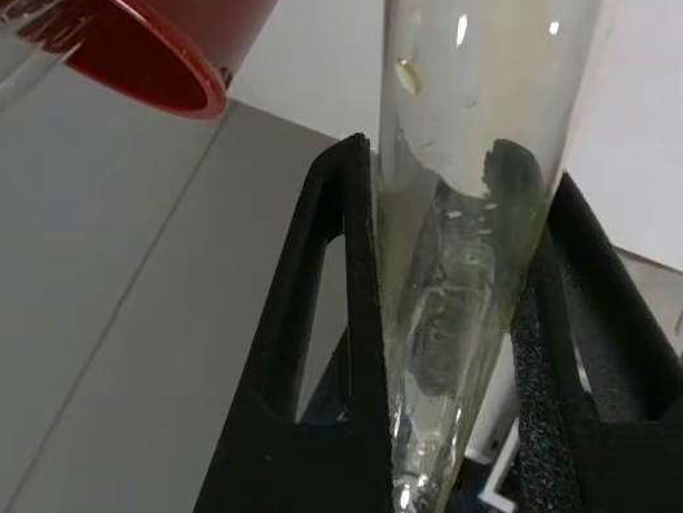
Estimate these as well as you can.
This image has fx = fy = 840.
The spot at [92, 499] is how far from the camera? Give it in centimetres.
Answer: Estimated at 59.8cm.
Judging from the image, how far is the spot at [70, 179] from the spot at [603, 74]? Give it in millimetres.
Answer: Best guess: 314mm.
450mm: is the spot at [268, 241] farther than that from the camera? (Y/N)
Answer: Y
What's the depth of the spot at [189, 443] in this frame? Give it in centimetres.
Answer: About 68.6cm.
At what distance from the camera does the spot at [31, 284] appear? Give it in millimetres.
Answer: Depth: 478mm.
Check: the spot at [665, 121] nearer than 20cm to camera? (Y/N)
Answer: N
